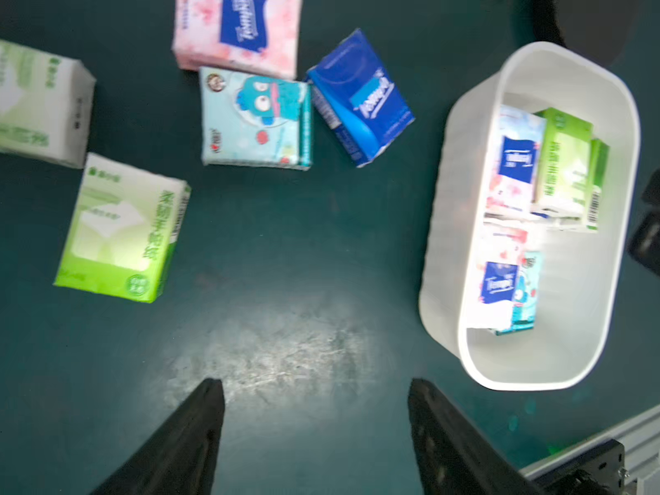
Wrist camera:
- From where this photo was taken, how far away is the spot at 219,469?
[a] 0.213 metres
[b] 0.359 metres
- a
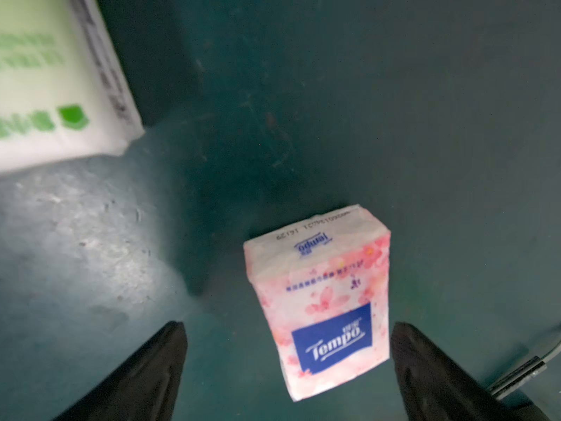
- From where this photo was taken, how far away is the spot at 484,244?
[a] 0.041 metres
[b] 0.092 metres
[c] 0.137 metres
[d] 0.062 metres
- c
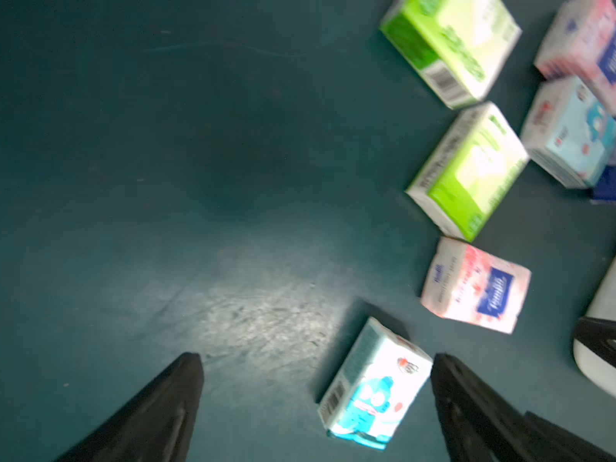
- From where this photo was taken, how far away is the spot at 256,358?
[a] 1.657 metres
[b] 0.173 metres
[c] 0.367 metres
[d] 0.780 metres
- b
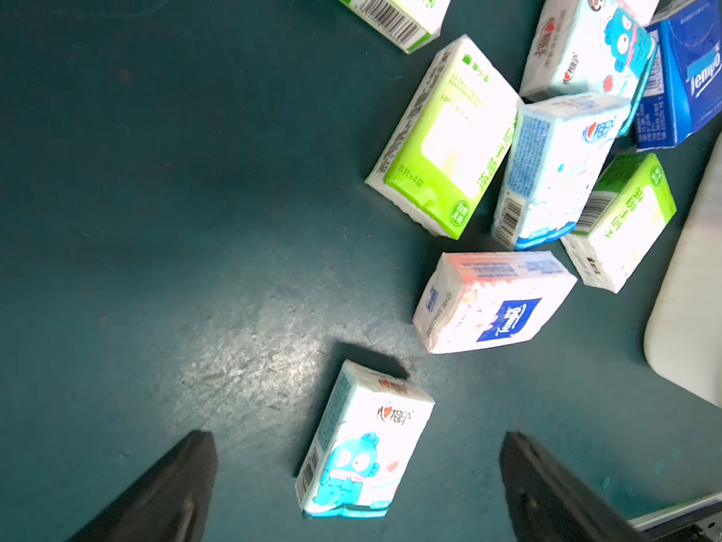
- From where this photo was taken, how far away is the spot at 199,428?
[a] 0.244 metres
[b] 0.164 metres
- b
